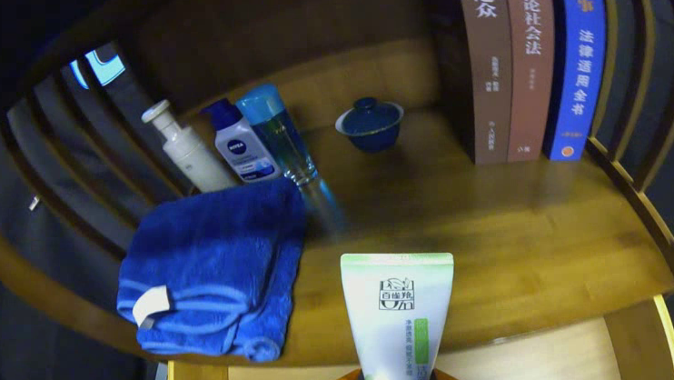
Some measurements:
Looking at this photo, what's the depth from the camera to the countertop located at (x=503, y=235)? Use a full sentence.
The range from the camera to the countertop located at (x=503, y=235) is 212 millimetres.
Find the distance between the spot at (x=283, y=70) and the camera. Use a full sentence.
The spot at (x=283, y=70) appears at a camera distance of 370 millimetres.
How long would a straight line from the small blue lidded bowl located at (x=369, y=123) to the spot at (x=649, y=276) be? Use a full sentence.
The real-world distance between the small blue lidded bowl located at (x=369, y=123) and the spot at (x=649, y=276) is approximately 318 millimetres.
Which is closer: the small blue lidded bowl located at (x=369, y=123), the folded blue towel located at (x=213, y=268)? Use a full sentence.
Out of the small blue lidded bowl located at (x=369, y=123) and the folded blue towel located at (x=213, y=268), closest to the camera is the folded blue towel.
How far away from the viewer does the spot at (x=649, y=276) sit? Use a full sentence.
The depth at the spot at (x=649, y=276) is 128 millimetres.
